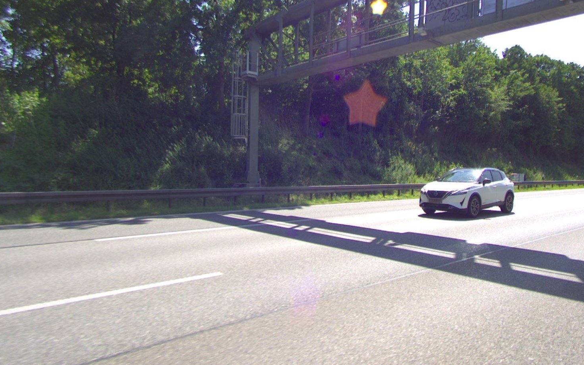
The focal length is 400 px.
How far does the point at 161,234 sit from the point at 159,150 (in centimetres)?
1051

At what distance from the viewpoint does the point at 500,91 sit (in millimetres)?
44230

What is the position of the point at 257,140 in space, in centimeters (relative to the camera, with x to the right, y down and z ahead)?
(-174, -204, 2011)

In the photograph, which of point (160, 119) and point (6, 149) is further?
point (160, 119)

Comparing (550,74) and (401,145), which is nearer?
(401,145)

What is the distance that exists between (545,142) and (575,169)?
5324 mm

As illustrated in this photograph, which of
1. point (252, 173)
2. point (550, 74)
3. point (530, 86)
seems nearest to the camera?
point (252, 173)

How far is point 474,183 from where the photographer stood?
42.2ft

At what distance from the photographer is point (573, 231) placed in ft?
31.7

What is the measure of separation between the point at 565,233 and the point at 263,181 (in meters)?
11.4

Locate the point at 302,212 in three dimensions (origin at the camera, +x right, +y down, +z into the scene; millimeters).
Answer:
(373, 998, 13851)

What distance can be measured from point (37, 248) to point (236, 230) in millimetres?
3963

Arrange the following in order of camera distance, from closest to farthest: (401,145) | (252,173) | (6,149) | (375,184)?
1. (6,149)
2. (252,173)
3. (375,184)
4. (401,145)

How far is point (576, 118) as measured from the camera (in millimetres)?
57718

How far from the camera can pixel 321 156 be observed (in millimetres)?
26106

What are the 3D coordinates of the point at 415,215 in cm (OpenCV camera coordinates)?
(407, 106, 1298)

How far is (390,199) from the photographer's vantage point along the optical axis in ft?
66.7

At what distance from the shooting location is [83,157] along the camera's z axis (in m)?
16.5

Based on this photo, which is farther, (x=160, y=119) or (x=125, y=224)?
(x=160, y=119)

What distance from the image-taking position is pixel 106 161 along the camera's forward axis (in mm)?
16584

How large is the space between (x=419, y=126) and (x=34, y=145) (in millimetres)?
34174

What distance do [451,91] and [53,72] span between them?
3658cm

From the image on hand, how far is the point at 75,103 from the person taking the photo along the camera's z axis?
1902 cm
